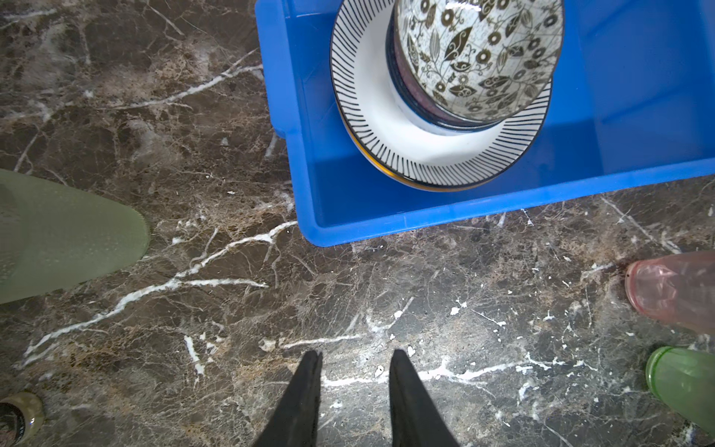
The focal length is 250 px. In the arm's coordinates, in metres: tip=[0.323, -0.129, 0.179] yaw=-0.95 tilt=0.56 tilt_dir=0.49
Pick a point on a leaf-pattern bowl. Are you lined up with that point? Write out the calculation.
Leaf-pattern bowl: at (476, 58)
Going straight down, the gripper lands at: (338, 290)
Offset right in the picture ≈ 0.112 m
Offset up in the picture ≈ 0.187 m
Picture right, in the arm's axes = (cos(yaw), sin(yaw)) = (cos(-0.95), sin(-0.95)) = (0.582, -0.813)
Picture up, in the arm's axes = (-sin(yaw), cos(yaw)) = (0.813, 0.582)
Move = offset right · picture right + offset up · picture up = 0.112 · (0.582, -0.813) + 0.187 · (0.813, 0.582) = (0.217, 0.018) m
Goal = tip + move = (0.323, -0.129) + (0.217, 0.018) = (0.540, -0.111) m
Distance to move = √(0.217² + 0.018²) = 0.218 m
Lined up (within 0.02 m)? 0.218 ≥ 0.02, so no
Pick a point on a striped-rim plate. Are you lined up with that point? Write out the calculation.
Striped-rim plate: at (387, 127)
Going straight down, the gripper lands at: (338, 290)
Offset right in the picture ≈ 0.045 m
Offset up in the picture ≈ 0.147 m
Picture right, in the arm's axes = (cos(yaw), sin(yaw)) = (cos(-0.95), sin(-0.95)) = (0.582, -0.813)
Picture up, in the arm's axes = (-sin(yaw), cos(yaw)) = (0.813, 0.582)
Move = offset right · picture right + offset up · picture up = 0.045 · (0.582, -0.813) + 0.147 · (0.813, 0.582) = (0.146, 0.049) m
Goal = tip + move = (0.323, -0.129) + (0.146, 0.049) = (0.469, -0.080) m
Distance to move = √(0.146² + 0.049²) = 0.154 m
Lined up (within 0.02 m)? 0.154 ≥ 0.02, so no
